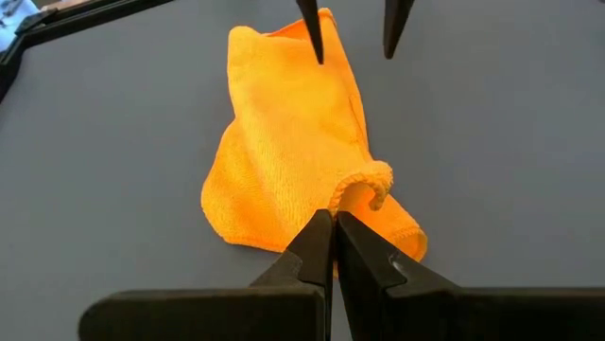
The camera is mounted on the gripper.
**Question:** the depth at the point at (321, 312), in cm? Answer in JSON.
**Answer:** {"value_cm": 4}

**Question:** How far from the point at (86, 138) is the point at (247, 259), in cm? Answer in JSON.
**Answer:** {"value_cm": 25}

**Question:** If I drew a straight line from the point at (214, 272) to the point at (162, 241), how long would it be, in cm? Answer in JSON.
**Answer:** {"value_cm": 6}

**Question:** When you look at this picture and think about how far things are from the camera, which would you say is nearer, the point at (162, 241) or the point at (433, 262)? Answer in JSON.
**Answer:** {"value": "point at (433, 262)"}

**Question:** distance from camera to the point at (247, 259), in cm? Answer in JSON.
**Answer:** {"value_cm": 22}

